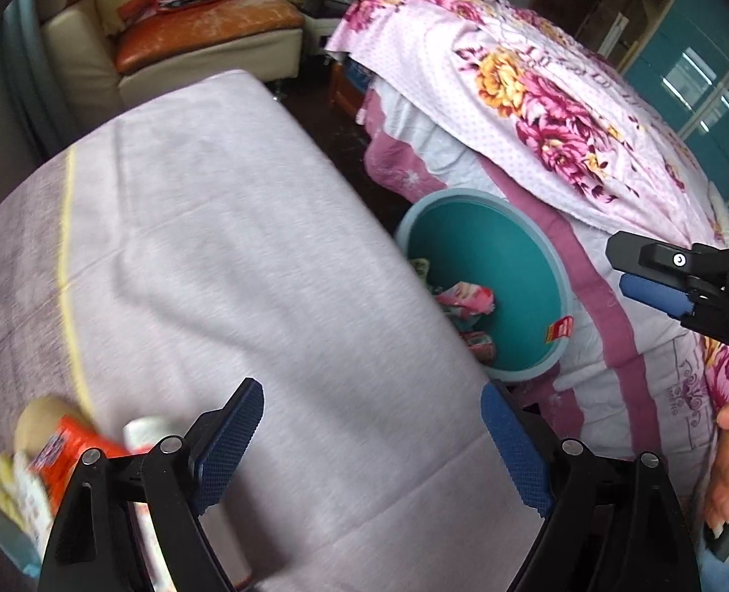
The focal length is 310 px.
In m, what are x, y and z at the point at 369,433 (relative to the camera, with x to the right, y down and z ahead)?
(0.003, 0.083, 0.174)

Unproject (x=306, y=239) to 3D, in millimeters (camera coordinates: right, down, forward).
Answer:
(-42, -41, 221)

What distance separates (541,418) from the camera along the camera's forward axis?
0.08 metres

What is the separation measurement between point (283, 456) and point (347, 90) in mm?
902

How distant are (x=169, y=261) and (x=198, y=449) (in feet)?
0.56

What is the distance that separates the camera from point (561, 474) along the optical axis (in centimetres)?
6.1

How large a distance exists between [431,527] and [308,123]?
122.4 cm

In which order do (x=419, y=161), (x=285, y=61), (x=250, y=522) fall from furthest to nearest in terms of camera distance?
(x=285, y=61) → (x=419, y=161) → (x=250, y=522)

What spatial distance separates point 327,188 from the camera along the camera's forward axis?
0.24 meters

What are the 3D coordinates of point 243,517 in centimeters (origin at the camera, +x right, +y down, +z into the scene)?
(-7.2, 13.0, 13.9)

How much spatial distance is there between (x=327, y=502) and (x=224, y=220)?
207 mm

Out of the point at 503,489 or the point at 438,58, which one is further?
the point at 438,58

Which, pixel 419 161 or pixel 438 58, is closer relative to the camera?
pixel 438 58

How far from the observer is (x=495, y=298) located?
1.518 ft

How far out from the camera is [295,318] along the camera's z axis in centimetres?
19.6

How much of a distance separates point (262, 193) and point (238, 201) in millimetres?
20

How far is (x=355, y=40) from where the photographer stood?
0.52 m

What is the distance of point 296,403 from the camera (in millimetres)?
174

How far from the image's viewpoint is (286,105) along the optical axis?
105.0 cm

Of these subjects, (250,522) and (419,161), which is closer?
(250,522)

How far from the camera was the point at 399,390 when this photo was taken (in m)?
0.19

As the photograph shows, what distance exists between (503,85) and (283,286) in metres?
0.43

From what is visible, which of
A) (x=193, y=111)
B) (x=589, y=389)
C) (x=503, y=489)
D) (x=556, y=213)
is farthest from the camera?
(x=589, y=389)
